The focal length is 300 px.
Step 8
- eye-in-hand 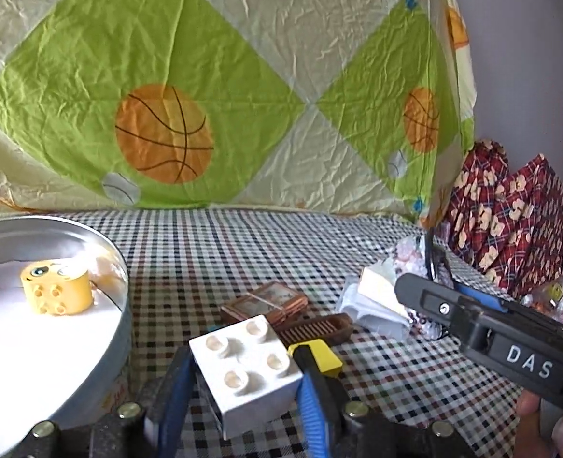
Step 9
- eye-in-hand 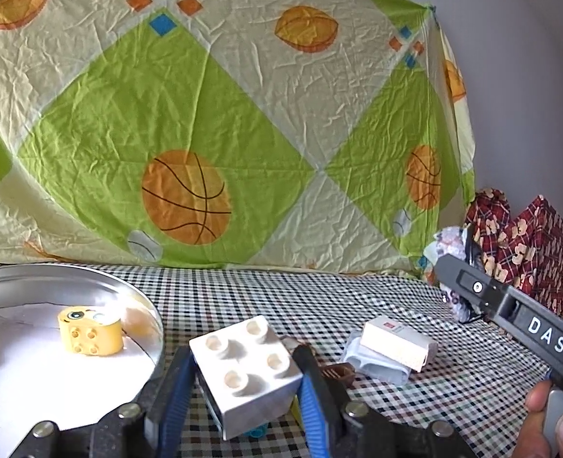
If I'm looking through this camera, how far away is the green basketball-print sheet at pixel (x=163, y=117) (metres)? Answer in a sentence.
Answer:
The camera depth at the green basketball-print sheet at pixel (x=163, y=117) is 0.428 m.
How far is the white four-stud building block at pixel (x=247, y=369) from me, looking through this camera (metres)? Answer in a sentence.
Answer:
In camera coordinates, the white four-stud building block at pixel (x=247, y=369) has a depth of 0.091 m.
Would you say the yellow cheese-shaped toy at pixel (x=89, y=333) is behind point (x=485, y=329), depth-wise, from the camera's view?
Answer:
no
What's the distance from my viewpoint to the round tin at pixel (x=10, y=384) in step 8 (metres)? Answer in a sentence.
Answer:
The range from the camera to the round tin at pixel (x=10, y=384) in step 8 is 0.107 m.
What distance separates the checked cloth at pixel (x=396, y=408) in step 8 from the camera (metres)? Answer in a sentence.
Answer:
As far as I can tell, the checked cloth at pixel (x=396, y=408) in step 8 is 0.175 m from the camera.
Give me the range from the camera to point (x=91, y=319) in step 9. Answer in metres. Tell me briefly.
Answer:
The depth of point (x=91, y=319) in step 9 is 0.212 m.
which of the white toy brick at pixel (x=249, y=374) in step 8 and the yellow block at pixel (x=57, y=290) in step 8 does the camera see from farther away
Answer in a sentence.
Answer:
From the camera's viewpoint, the farther of the white toy brick at pixel (x=249, y=374) in step 8 and the yellow block at pixel (x=57, y=290) in step 8 is the yellow block.
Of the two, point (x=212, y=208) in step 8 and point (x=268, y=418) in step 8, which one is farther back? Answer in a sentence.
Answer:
Between point (x=212, y=208) in step 8 and point (x=268, y=418) in step 8, the object deeper in the scene is point (x=212, y=208) in step 8.
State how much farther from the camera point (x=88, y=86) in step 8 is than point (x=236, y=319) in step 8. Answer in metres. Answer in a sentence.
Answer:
Relative to point (x=236, y=319) in step 8, point (x=88, y=86) in step 8 is further back by 0.101 m.
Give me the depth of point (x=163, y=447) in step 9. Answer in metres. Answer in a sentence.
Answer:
Measured from the camera, point (x=163, y=447) in step 9 is 0.057 m away.
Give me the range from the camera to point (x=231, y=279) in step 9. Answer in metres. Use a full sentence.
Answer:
The camera's distance to point (x=231, y=279) in step 9 comes out to 0.493 m.
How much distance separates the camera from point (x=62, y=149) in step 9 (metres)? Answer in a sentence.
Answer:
The camera sees point (x=62, y=149) in step 9 at a depth of 0.367 m.
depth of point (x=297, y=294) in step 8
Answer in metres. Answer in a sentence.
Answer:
As far as I can tell, point (x=297, y=294) in step 8 is 0.270 m from the camera.
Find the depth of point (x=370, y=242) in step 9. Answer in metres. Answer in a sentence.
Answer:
Relative to the camera, point (x=370, y=242) in step 9 sits at a depth of 0.644 m.
